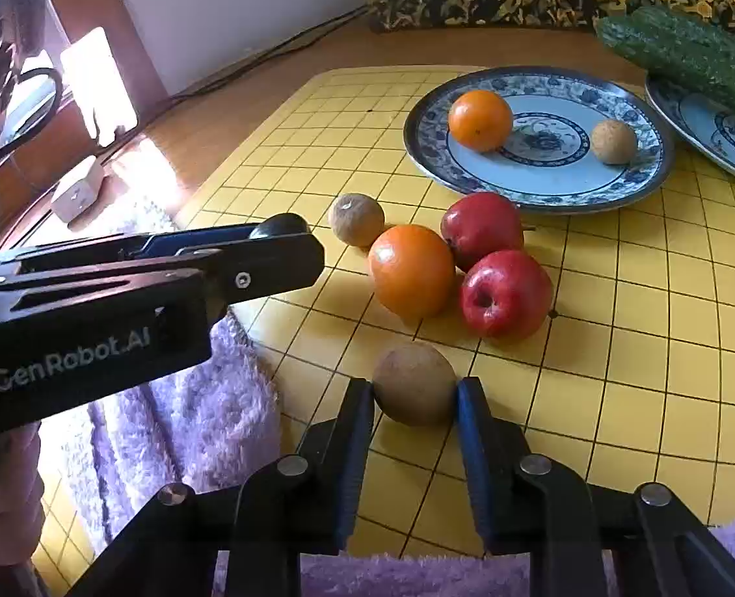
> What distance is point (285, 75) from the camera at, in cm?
36.7 centimetres
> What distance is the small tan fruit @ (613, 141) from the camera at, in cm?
15.4 centimetres
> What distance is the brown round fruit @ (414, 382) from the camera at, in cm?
11.2 centimetres
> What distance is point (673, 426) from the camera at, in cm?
9.9 centimetres
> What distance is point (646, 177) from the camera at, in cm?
15.0 centimetres
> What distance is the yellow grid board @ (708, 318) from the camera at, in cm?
11.4 centimetres
